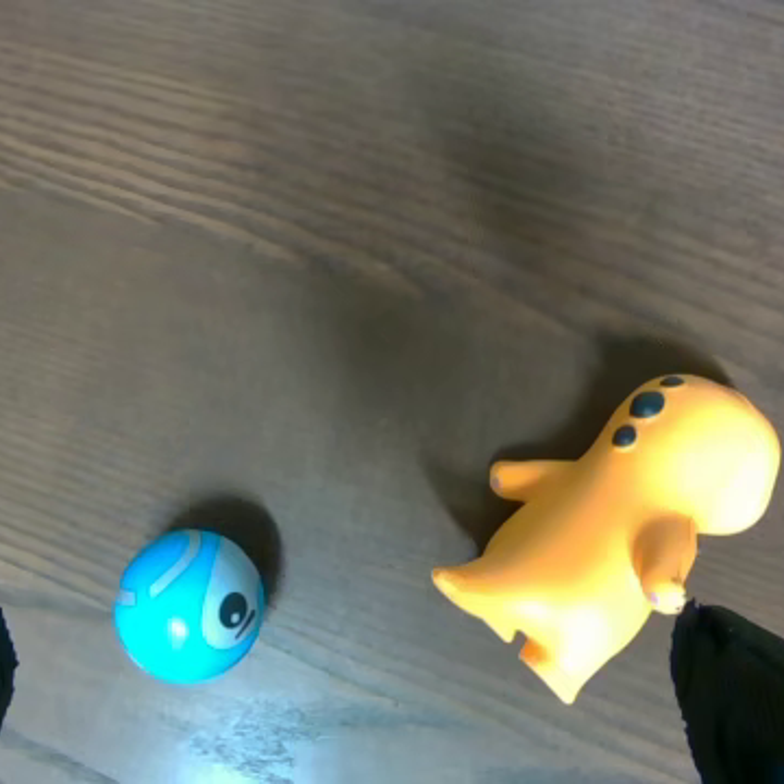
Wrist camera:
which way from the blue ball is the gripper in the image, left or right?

Right

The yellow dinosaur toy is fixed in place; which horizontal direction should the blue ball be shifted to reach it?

Right

